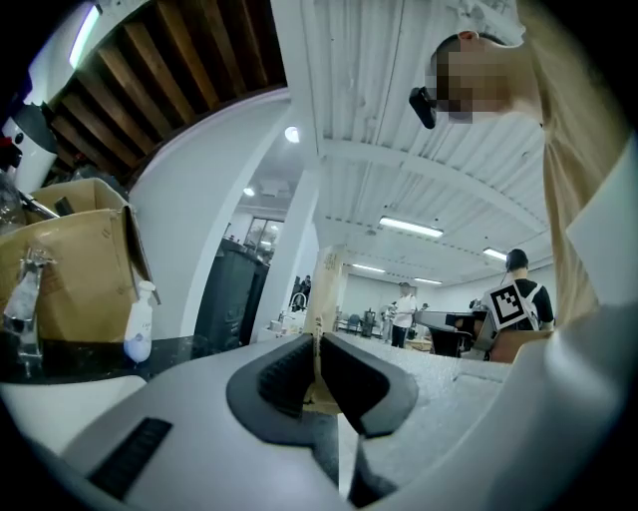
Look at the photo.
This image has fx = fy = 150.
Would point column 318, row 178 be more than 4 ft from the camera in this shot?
Yes.
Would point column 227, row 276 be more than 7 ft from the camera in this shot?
No.
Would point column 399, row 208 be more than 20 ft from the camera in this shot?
No.
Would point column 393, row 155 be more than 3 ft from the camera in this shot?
Yes.
